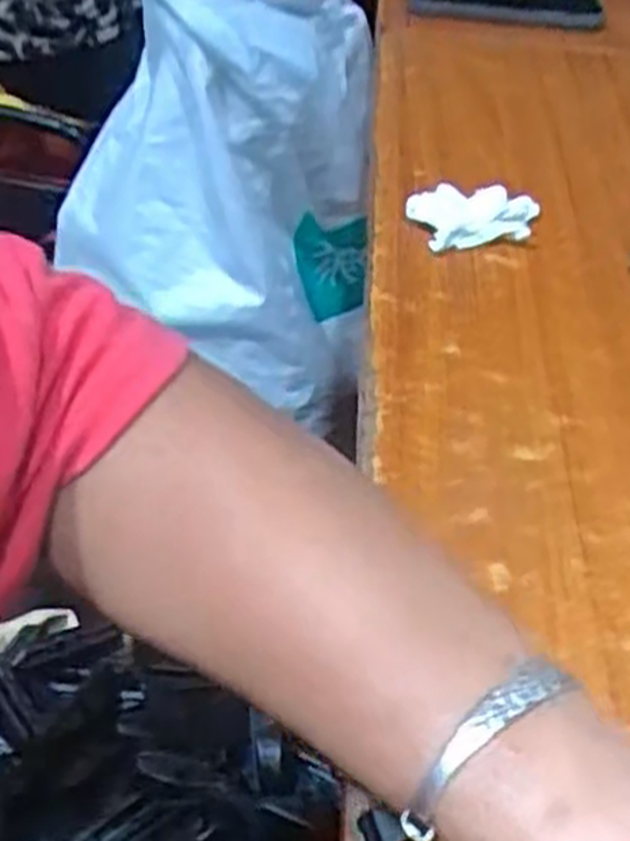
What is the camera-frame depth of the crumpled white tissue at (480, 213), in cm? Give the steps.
Edge pixels: (407, 220), (539, 204)
Actual span across the view ≈ 7.6 cm
Apparent span = √((539 − 407)² + (220 − 204)²) = 133 px
Focal length ≈ 1020 px
Depth = focal length × actual span / apparent span = 1020 × 7.6 / 133 = 58.3 cm
